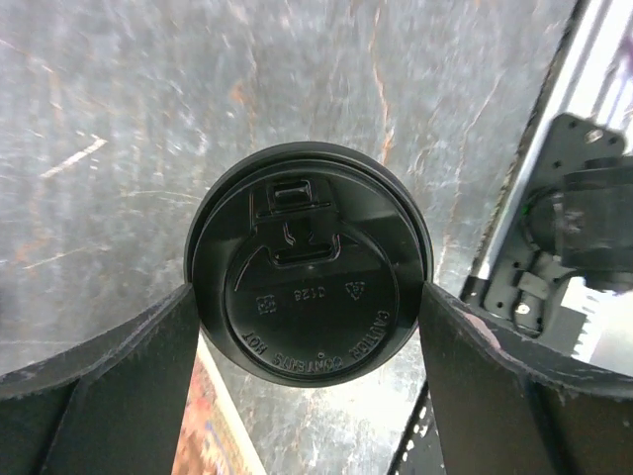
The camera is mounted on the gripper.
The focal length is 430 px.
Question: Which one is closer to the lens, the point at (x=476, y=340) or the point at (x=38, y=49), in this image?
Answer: The point at (x=476, y=340)

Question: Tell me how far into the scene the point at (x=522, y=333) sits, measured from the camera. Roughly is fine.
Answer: 16 inches

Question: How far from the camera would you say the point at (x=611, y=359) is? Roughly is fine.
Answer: 16 inches

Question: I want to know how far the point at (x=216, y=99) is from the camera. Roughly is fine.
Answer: 16 inches

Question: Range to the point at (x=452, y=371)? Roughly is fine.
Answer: 4 inches

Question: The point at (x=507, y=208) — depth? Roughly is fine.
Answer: 16 inches

